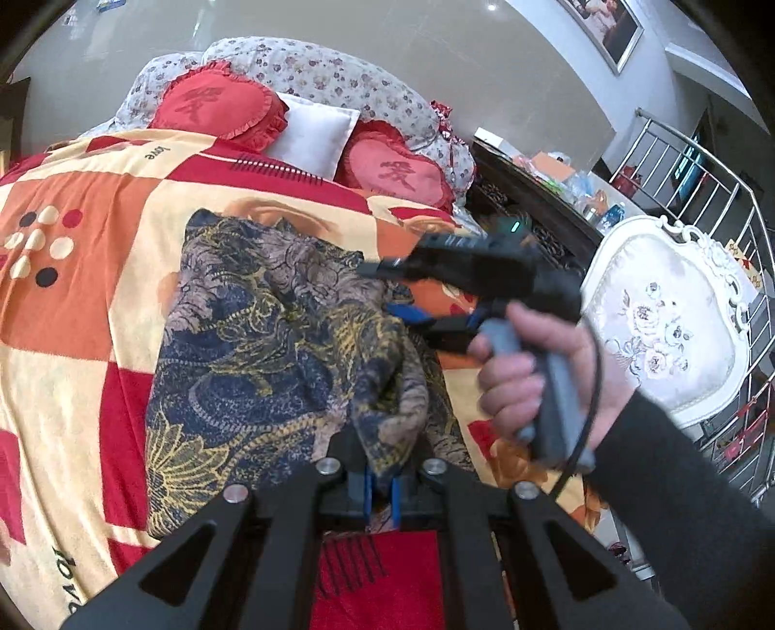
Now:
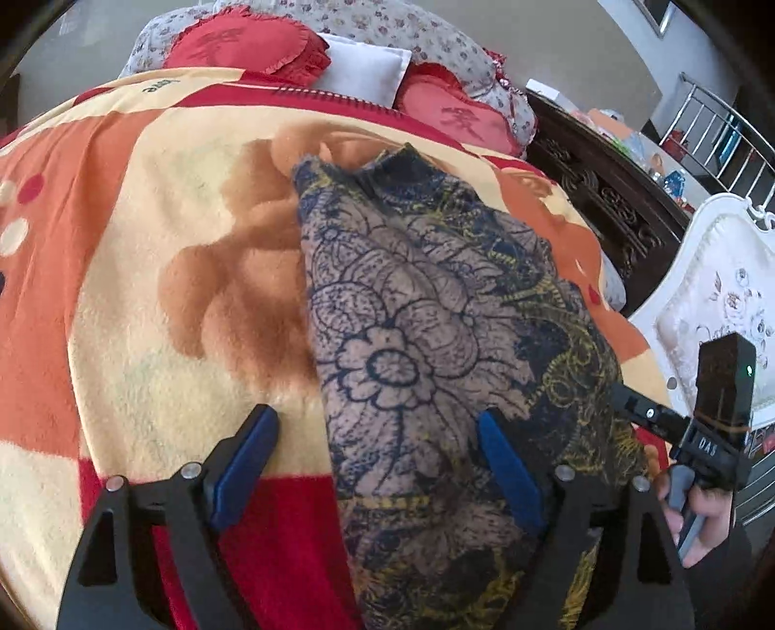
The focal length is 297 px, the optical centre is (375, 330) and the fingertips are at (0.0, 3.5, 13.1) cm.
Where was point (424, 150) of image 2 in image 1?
[318, 214]
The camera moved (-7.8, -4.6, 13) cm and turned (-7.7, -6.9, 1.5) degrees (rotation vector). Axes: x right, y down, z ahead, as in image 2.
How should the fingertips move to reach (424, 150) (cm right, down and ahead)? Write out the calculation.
Match in image 1: (318, 214)
Lens distortion: too large to triangulate
Depth by eye ~ 21.1 cm
Right of the camera ~ 4.1 cm
Down from the camera ~ -14.9 cm
Offset = (right, down, depth) - fingertips = (4.1, -14.9, 21.1) - (0.0, 3.5, 13.1) = (4.1, -18.4, 8.0) cm
Between the fingers? no
